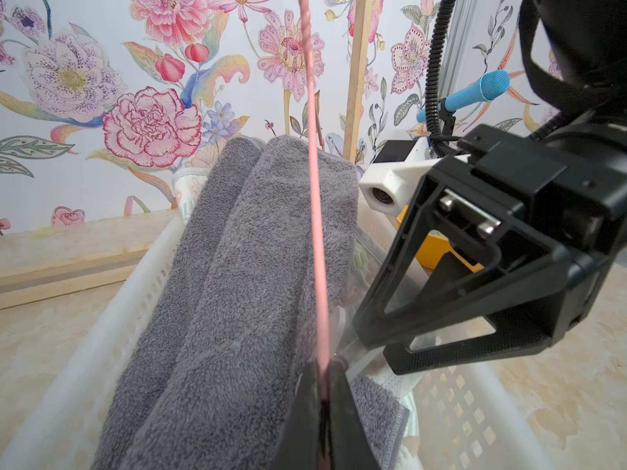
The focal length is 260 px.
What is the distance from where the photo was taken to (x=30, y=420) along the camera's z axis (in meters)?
0.143

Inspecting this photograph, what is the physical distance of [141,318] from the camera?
216 mm

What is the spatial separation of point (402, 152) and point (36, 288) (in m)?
0.450

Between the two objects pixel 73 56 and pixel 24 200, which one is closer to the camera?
pixel 73 56

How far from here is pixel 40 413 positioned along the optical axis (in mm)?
146

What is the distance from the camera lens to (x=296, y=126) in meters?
0.616

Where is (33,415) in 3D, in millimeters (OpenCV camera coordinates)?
(-143, 87, 144)

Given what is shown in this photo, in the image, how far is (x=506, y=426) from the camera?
0.484 feet

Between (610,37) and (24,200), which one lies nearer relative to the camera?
(610,37)

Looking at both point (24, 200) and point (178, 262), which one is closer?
point (178, 262)

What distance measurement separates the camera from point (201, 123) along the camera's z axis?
1.711 ft

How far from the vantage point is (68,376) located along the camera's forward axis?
16.1 centimetres

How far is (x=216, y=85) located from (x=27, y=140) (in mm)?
298

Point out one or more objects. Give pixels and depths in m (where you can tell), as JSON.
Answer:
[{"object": "thin pink wire hanger", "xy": [314, 204]}, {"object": "white slotted plastic basket", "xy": [115, 305], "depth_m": 0.205}]

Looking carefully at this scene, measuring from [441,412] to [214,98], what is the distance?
0.566m

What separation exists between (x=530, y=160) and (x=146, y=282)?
27.1 cm

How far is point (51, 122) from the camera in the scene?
42.6cm

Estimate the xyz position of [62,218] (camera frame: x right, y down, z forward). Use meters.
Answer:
(-0.443, -0.027, 0.488)
